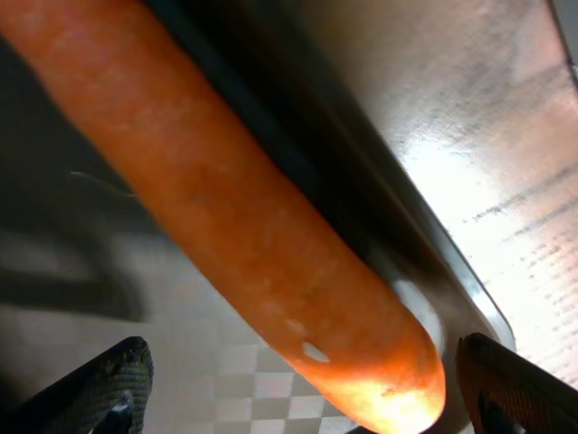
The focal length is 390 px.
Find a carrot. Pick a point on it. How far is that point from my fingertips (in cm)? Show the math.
Where the fingertips would meet: at (301, 356), depth ≈ 9.5 cm
Carrot: at (127, 84), depth ≈ 6.3 cm
Forward = object depth - fingertip depth = 6.3 - 9.5 = -3.2 cm
Right of the fingertips ≈ -2.8 cm
Down from the fingertips ≈ -5.5 cm
Total distance = √(forward² + right² + down²) = √((-3.2)² + (-2.8)² + (-5.5)²) = 7.0 cm
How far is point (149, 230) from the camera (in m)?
0.09
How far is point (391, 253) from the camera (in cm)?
10.0
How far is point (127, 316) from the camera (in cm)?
10.2
